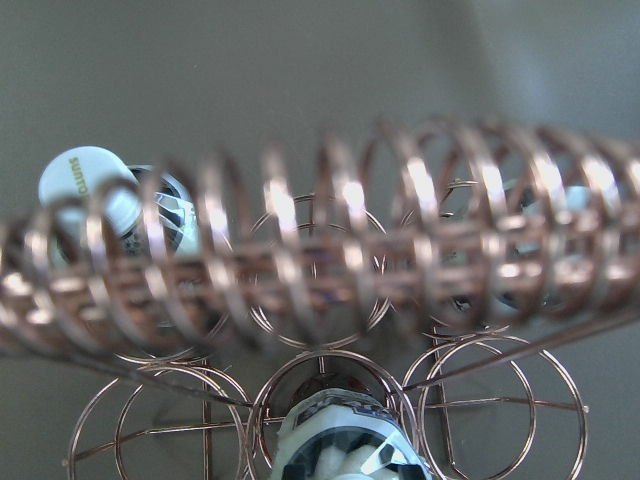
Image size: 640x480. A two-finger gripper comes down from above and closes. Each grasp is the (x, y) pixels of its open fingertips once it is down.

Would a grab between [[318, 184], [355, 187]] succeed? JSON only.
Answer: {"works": true}

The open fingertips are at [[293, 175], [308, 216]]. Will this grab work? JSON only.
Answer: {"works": false, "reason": "misses"}

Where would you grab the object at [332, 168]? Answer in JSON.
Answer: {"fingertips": [[325, 162], [341, 204]]}

